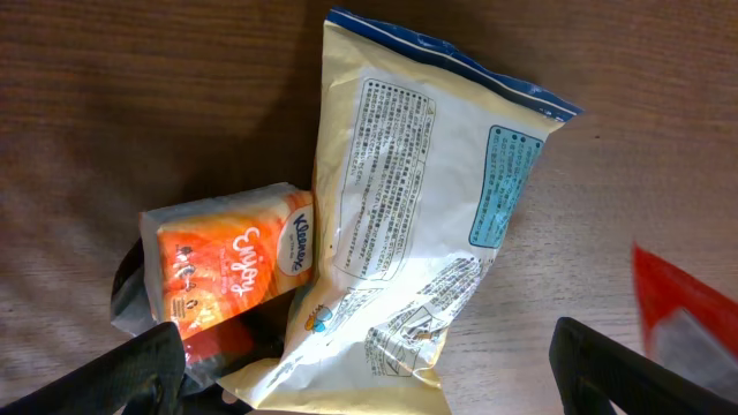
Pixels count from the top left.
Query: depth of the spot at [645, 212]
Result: 10 inches
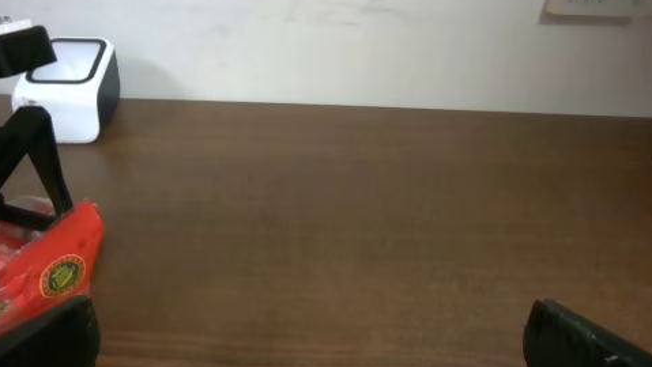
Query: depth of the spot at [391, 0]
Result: 22 inches
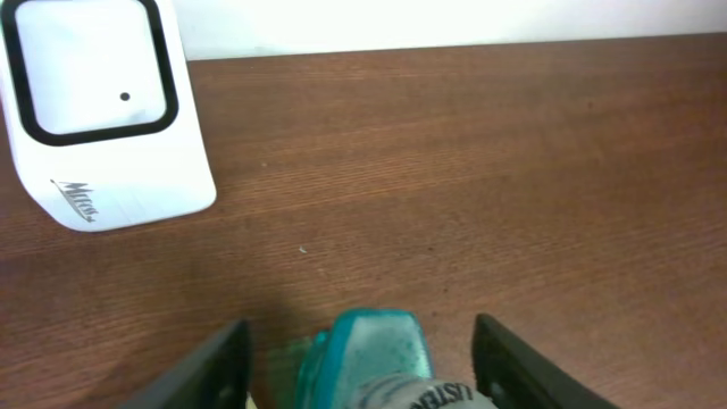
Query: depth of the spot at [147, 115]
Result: 8 inches
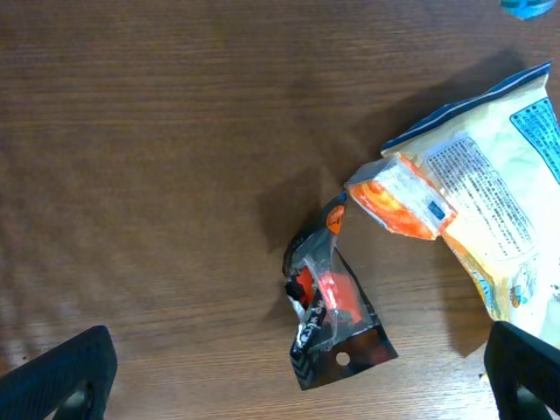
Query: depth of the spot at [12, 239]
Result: 11 inches
